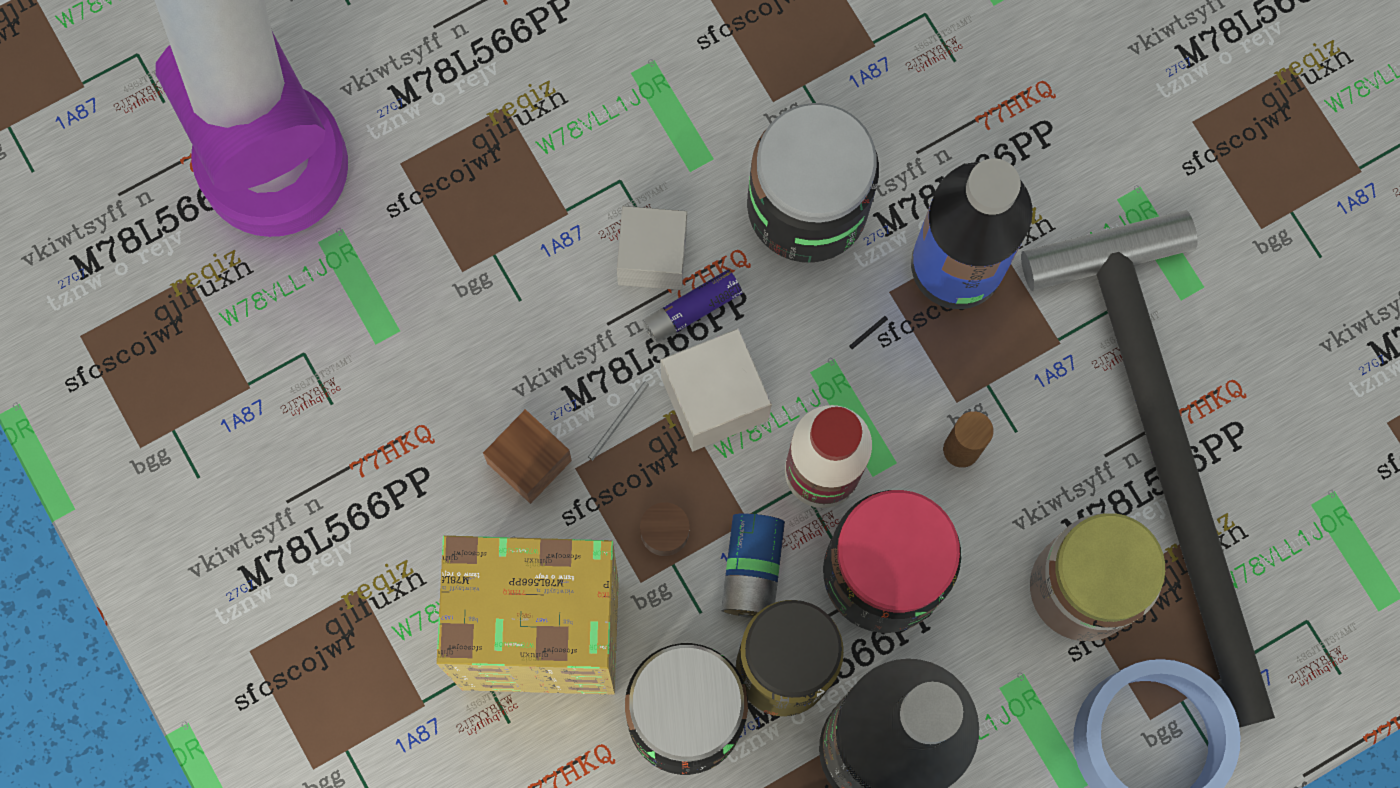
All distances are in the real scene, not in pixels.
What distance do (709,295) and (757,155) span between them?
0.11m

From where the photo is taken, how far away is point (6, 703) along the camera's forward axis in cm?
240.0

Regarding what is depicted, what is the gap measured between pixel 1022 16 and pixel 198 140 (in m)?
0.55

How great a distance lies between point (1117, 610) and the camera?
139.4 cm

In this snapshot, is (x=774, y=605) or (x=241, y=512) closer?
(x=774, y=605)

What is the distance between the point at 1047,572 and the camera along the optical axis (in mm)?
1424

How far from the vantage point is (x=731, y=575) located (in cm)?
147.0

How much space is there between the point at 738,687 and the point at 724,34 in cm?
45.7

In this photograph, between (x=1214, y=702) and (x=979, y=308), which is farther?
(x=979, y=308)

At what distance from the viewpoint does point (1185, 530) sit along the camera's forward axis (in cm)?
148.5

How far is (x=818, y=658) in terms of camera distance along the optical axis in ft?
4.45

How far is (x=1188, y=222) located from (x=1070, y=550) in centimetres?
25.5

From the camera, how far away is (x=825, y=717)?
1.48 metres

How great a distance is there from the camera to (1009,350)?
153.1 centimetres

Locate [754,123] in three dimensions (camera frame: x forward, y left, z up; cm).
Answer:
(156.0, -3.6, 17.8)

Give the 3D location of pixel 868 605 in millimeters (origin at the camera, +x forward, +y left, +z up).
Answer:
(1410, -100, -126)

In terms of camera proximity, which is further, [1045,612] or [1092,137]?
[1092,137]
